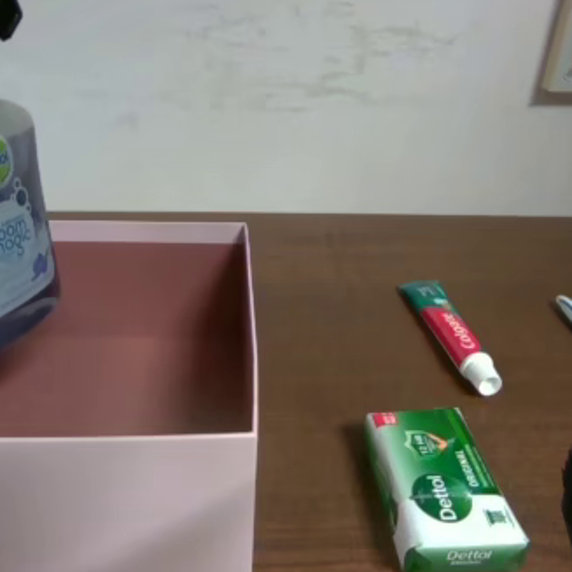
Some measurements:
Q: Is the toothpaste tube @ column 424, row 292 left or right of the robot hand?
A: right
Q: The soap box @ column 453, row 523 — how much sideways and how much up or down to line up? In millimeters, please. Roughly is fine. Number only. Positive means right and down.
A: +87, +137
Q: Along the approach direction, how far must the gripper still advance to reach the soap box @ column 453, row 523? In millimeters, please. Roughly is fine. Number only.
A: 114
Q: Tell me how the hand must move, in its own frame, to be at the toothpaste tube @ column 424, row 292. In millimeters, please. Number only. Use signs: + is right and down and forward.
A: +131, +135, +345
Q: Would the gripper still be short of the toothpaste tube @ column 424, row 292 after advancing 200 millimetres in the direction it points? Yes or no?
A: yes
